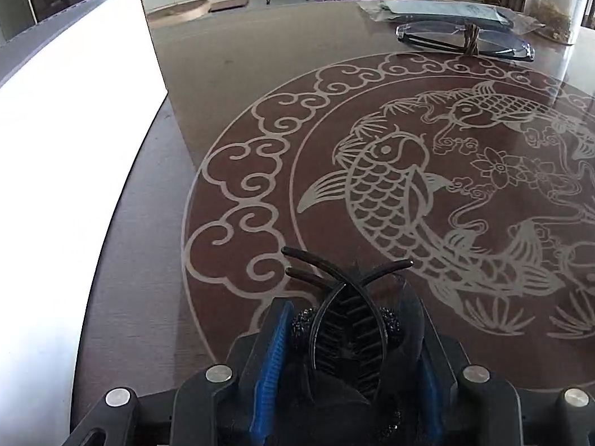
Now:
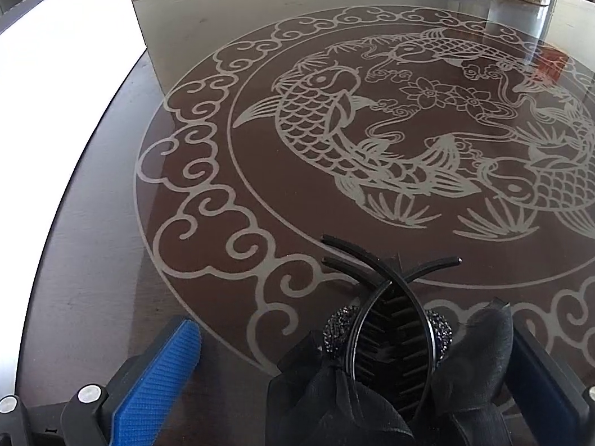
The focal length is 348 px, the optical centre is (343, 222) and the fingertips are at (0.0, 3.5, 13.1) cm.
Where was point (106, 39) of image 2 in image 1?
[126, 86]
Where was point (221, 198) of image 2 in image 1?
[302, 310]
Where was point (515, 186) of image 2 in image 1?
[592, 275]
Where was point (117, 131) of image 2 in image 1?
[149, 205]
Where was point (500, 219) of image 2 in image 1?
[583, 314]
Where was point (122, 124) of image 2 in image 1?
[153, 197]
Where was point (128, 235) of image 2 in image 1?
[190, 351]
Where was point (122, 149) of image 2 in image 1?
[160, 231]
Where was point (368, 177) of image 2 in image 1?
[462, 279]
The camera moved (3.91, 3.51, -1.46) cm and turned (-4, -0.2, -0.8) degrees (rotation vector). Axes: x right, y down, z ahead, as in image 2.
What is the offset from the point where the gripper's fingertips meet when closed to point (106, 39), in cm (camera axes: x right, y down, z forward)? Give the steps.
Match in image 1: (126, 86)
Lens distortion: too large to triangulate
Depth by eye: about 18.5 cm
Right of the camera: about -17.5 cm
Down from the camera: about -13.5 cm
Offset = (right, down, depth) - fingertips = (-17.5, -13.5, 18.5) - (0.0, 3.5, 13.1) = (-17.5, -17.0, 5.4) cm
Between the fingers? no
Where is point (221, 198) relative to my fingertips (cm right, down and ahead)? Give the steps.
Match in image 1: (302, 310)
Lens distortion: small
With the camera's turn undone = (302, 310) rotated by (4, 0.2, 0.8) degrees = (303, 284)
Shift in y = 284 - 198 = 86 px
Pixels from centre = 284 - 222 = 62 px
Depth = (focal length * move down - pixels from centre * move ahead) / shift = (348 * 3.51 - 62 * (-1.46)) / 86 = (1221.48 - (-90.52)) / 86 = 1312 / 86 = 15.3 cm
Right of the camera: about -5.6 cm
Down from the camera: about -1.1 cm
Offset = (right, down, depth) - fingertips = (-5.6, -1.1, 15.3) - (0.0, 3.5, 13.1) = (-5.6, -4.6, 2.2) cm
Between the fingers? no
